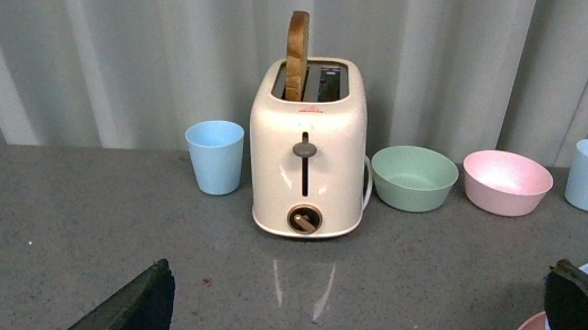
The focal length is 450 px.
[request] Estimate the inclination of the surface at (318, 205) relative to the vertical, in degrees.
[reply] 2
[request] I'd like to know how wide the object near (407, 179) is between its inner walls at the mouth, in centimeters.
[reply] 11.7
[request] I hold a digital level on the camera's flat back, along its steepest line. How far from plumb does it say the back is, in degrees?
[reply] 29
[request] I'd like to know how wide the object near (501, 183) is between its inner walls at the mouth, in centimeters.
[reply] 10.6
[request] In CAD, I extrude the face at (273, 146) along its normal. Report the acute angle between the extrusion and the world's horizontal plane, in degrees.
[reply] 2
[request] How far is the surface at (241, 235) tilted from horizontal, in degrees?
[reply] 0
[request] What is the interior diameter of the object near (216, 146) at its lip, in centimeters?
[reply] 7.6
